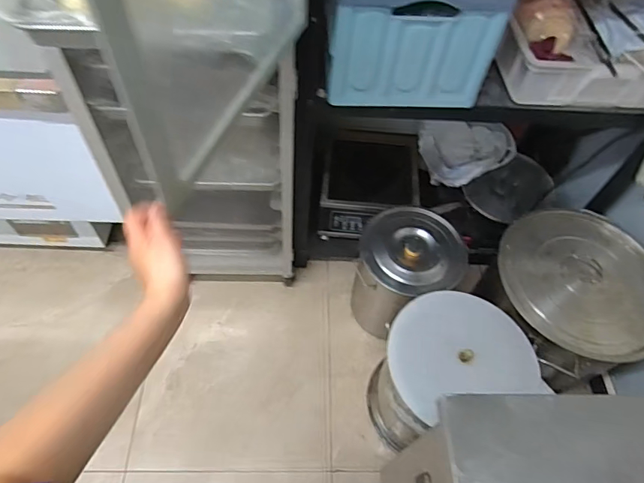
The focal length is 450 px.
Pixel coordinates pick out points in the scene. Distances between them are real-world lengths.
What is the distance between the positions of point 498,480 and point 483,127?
130.8 centimetres

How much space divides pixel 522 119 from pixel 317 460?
152.8 centimetres

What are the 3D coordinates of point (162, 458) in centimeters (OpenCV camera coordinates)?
(-48.2, 65.7, 136.4)

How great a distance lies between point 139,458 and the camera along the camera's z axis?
1.379 m

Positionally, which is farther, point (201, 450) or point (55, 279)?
point (55, 279)

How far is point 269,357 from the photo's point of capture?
1566 mm

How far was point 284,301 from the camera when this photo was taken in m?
1.672

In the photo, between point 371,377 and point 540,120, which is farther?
point 540,120

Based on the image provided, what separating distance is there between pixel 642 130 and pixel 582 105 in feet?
0.769

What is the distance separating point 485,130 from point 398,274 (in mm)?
666

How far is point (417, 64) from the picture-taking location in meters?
1.019

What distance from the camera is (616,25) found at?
4.004 ft

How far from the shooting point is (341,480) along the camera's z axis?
4.530 ft

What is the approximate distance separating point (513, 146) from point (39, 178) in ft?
5.366

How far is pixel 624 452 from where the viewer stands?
620mm

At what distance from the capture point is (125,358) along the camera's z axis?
42.9 cm

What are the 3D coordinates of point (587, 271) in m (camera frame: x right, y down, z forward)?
(0.740, 0.083, 1.257)

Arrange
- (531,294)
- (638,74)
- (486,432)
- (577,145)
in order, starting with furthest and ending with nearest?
(577,145) > (531,294) > (638,74) > (486,432)

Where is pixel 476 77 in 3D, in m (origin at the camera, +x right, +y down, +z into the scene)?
(0.358, -0.381, 1.048)

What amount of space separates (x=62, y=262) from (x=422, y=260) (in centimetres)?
135.4

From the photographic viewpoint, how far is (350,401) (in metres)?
1.488

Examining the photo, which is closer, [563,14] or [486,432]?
[486,432]

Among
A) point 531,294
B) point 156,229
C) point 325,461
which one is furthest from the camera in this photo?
point 325,461
